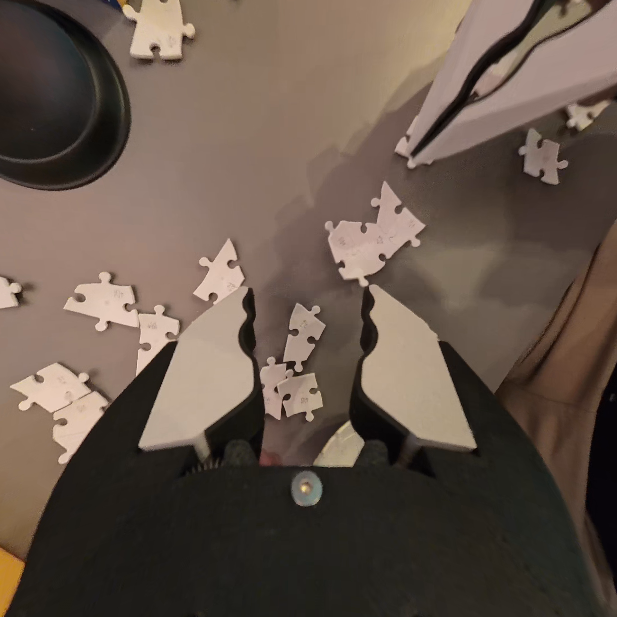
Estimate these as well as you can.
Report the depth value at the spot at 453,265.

Around 19 centimeters.

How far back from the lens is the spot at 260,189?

Around 16 centimeters.

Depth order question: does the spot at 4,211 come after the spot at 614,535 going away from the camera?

nope

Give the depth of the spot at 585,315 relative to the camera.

Around 25 centimeters.

